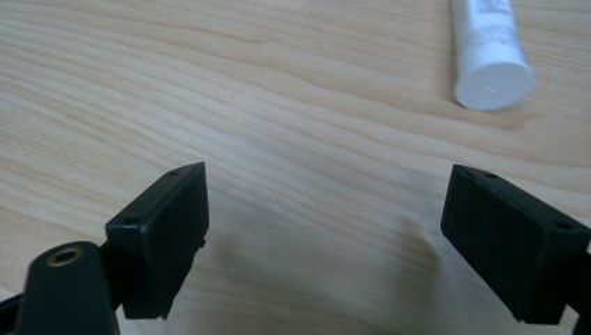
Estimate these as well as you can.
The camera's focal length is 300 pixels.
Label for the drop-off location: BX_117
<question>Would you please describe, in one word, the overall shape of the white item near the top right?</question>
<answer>Cylindrical</answer>
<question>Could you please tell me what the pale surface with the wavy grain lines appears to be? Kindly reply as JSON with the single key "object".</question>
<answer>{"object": "wood-grain tabletop"}</answer>
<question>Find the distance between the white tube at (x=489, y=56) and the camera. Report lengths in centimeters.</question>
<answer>11.8</answer>
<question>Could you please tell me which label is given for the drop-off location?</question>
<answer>BX_117</answer>
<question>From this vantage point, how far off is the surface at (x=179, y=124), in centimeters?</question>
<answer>13.3</answer>
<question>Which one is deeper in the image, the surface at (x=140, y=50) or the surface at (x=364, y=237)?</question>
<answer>surface at (x=140, y=50)</answer>
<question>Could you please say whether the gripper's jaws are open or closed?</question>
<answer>Open, holding nothing</answer>
